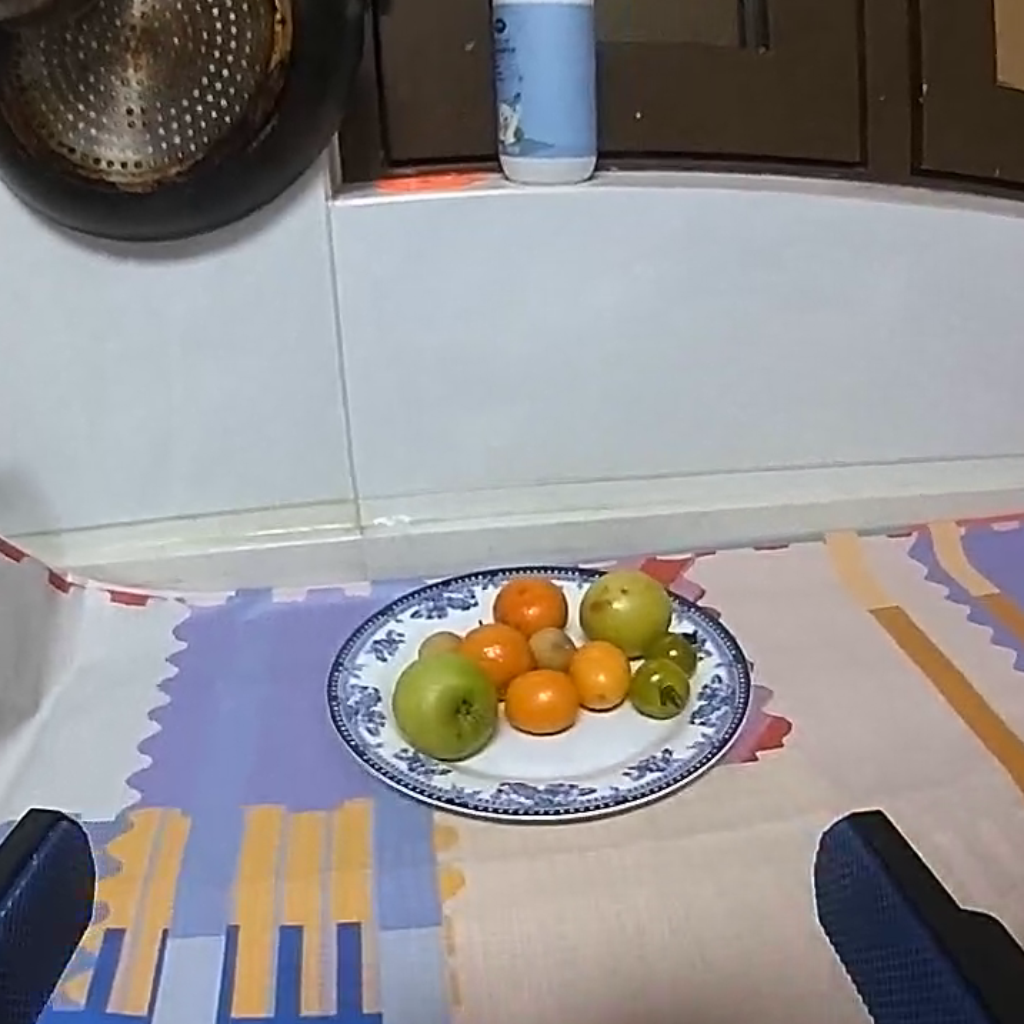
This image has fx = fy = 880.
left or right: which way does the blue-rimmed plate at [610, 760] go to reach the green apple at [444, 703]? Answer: Left
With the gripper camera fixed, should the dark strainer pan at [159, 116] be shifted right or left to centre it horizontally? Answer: Right
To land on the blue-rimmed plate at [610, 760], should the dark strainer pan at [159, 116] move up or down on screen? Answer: Down
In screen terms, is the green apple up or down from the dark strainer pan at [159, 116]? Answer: Down
